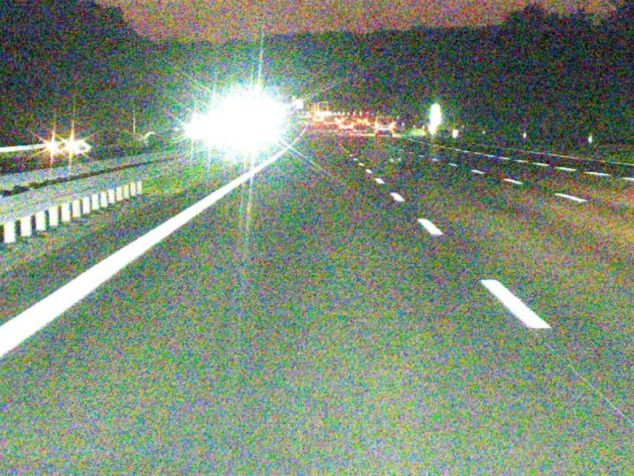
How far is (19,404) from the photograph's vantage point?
15.3 meters

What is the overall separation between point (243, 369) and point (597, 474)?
528 cm

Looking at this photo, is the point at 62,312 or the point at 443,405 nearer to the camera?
the point at 443,405

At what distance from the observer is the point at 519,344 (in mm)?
19327

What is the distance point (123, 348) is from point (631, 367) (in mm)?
3520

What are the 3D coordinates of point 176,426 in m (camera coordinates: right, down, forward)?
(-0.71, 0.95, 14.21)

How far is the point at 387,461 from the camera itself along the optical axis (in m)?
12.5

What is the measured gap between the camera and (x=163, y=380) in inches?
656

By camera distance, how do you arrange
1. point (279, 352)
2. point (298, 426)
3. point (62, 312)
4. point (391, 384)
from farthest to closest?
point (62, 312) → point (279, 352) → point (391, 384) → point (298, 426)

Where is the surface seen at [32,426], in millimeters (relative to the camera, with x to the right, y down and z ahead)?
(-1440, 947, 14149)

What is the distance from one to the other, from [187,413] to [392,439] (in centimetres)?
158

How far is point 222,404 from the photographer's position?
15.4 metres

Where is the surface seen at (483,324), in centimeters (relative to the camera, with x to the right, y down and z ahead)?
(127, 66, 2132)

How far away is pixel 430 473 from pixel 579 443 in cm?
128

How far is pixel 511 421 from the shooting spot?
47.4ft

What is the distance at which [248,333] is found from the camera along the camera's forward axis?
66.5ft

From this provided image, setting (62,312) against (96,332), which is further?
(62,312)

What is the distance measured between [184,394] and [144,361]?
7.42 feet

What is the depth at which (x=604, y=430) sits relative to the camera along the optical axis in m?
14.0

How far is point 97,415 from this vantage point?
14550mm

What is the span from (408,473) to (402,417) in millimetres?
2301

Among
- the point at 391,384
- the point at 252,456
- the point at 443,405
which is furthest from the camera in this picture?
the point at 391,384

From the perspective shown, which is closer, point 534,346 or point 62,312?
point 534,346
